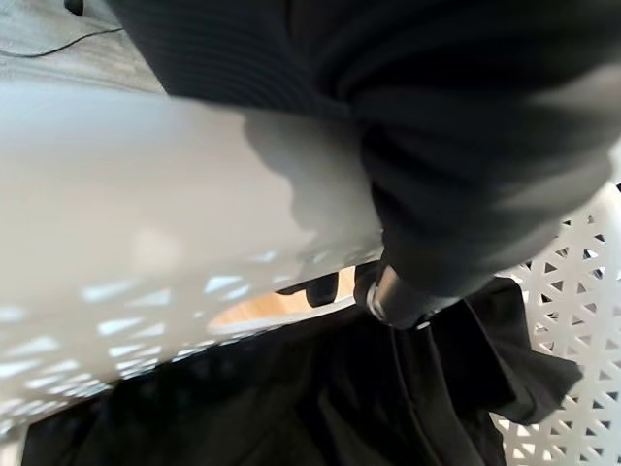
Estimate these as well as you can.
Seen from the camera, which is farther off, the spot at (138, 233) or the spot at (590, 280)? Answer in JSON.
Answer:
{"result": "spot at (590, 280)"}
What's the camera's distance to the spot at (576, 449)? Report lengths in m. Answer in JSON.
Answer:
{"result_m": 0.171}
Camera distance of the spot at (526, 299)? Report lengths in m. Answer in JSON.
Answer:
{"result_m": 0.189}
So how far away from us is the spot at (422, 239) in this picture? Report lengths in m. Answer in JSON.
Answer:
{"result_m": 0.063}
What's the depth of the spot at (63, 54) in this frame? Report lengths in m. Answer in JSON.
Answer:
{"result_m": 0.690}
